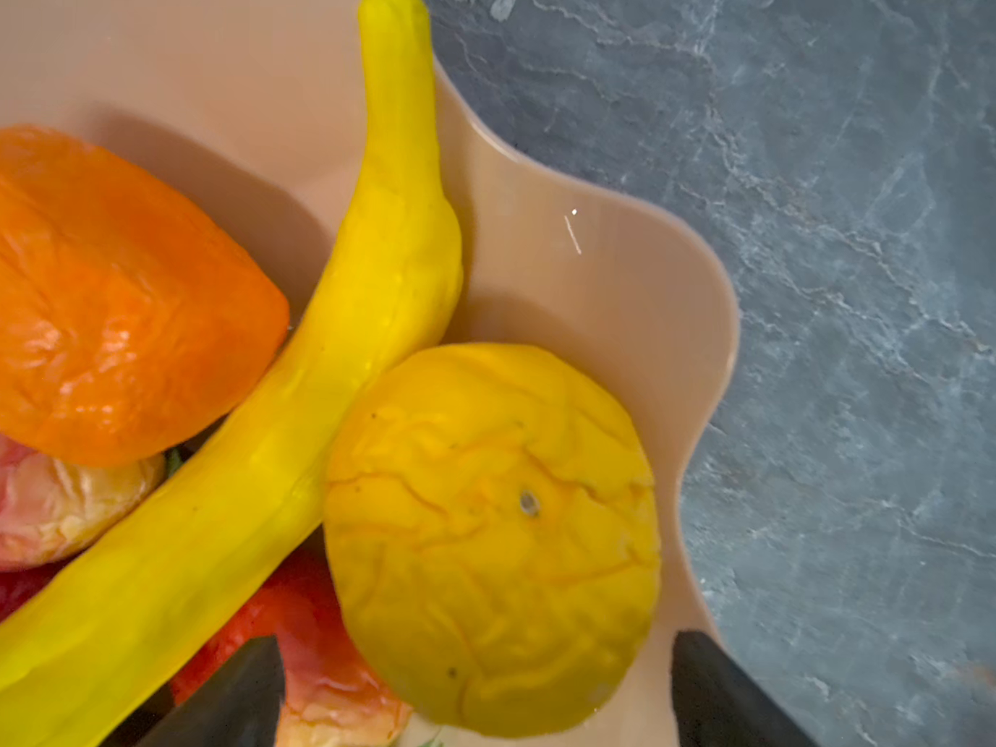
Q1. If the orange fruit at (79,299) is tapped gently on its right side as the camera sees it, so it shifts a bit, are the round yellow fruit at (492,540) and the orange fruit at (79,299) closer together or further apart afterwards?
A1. further apart

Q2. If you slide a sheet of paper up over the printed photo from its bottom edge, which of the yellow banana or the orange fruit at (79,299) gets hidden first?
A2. the yellow banana

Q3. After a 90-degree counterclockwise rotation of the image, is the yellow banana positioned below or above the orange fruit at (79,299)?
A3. above

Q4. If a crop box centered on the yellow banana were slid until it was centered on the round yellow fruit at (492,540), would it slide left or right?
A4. right

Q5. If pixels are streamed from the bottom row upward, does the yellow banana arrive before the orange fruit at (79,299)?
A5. yes

